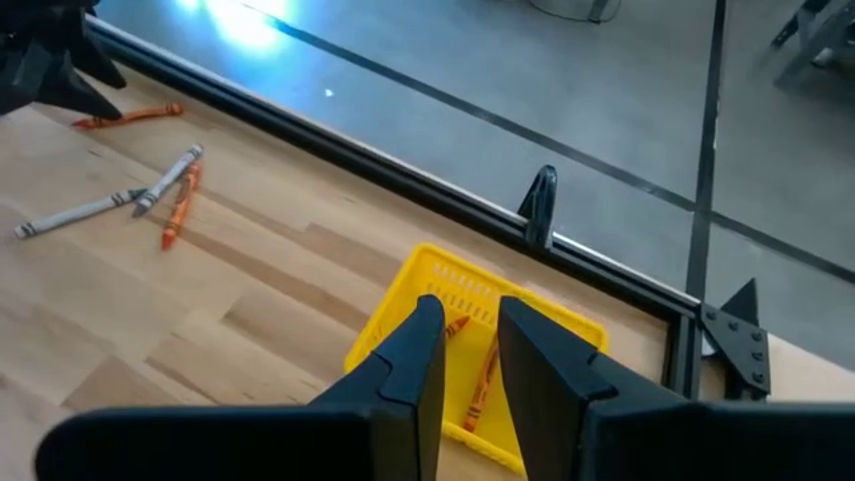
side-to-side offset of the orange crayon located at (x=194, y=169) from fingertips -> left: 9.1 in
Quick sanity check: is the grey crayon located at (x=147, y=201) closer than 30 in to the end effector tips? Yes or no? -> yes
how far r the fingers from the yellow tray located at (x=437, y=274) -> 8.8 in
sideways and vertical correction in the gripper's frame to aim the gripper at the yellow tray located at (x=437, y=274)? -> left: 0.4 in, down: 3.4 in
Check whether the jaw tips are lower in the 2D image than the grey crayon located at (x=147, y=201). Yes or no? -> yes
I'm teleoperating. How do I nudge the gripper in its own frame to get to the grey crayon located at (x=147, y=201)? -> left: 10.0 in, down: 1.6 in, forward: 10.0 in
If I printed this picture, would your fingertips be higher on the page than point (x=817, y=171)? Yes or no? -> no
